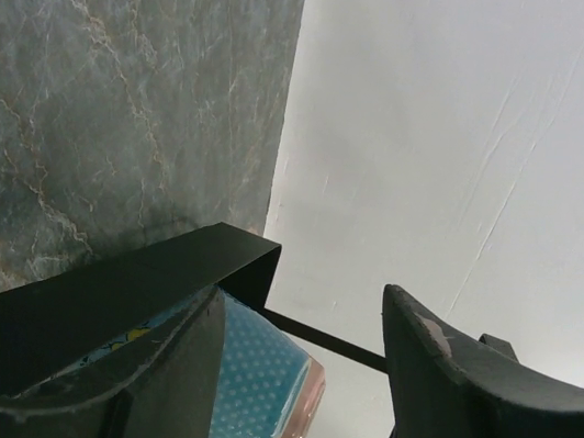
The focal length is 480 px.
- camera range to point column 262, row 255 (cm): 32.9
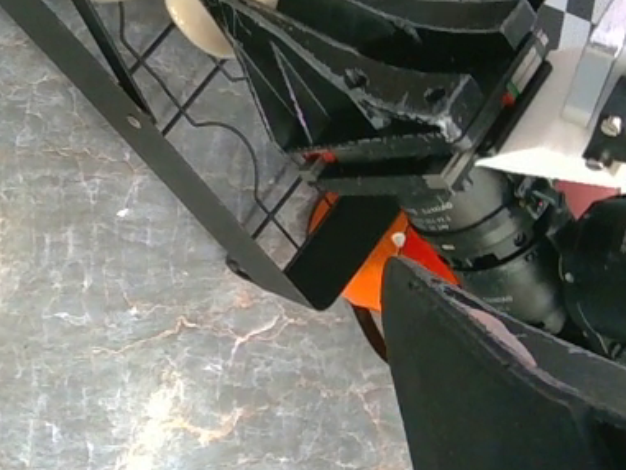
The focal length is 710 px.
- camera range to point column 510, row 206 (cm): 30.5
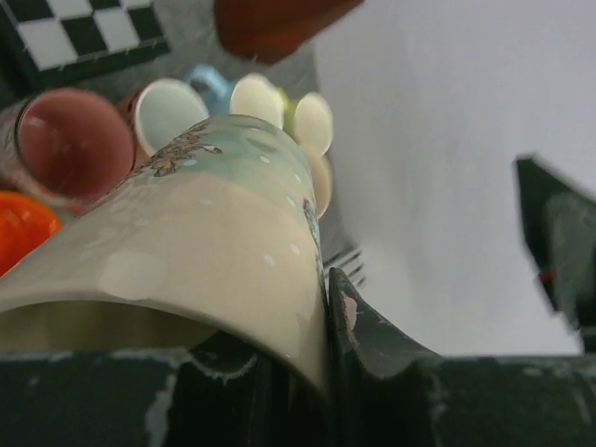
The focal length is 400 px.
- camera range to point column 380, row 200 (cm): 76.7
